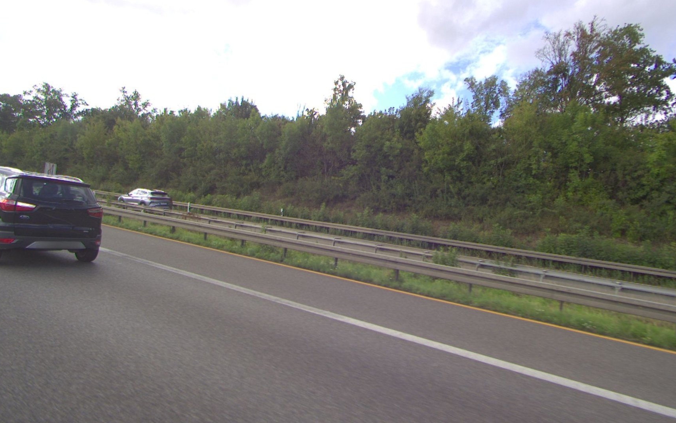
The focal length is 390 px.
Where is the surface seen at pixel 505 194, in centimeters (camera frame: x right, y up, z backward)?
(1082, 105, -2479)

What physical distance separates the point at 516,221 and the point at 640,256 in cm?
649

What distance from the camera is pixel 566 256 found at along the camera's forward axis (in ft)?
63.6

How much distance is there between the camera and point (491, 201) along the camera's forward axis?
24.5 meters

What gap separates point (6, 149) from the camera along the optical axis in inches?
2901

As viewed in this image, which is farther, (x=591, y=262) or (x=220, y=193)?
(x=220, y=193)

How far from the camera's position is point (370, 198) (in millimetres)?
28280

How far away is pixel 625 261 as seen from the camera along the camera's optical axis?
18288 millimetres

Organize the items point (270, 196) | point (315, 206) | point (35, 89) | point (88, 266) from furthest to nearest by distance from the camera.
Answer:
point (35, 89) > point (270, 196) > point (315, 206) > point (88, 266)

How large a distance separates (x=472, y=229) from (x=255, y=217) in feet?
55.6

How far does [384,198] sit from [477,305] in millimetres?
19138

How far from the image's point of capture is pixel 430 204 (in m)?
26.9

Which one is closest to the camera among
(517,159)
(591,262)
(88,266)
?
(88,266)

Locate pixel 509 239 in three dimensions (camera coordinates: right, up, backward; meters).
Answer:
(9.54, -1.46, -21.35)

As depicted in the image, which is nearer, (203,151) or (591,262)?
(591,262)

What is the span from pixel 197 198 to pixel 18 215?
3355cm

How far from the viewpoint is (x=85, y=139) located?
53255 mm

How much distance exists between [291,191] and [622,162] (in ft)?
75.7

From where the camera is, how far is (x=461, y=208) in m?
25.3

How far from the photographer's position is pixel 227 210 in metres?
33.5

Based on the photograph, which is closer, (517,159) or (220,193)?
(517,159)

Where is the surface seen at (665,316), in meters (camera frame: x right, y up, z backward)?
(6.13, -1.89, -7.02)

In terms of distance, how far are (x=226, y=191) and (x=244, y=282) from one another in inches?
1208
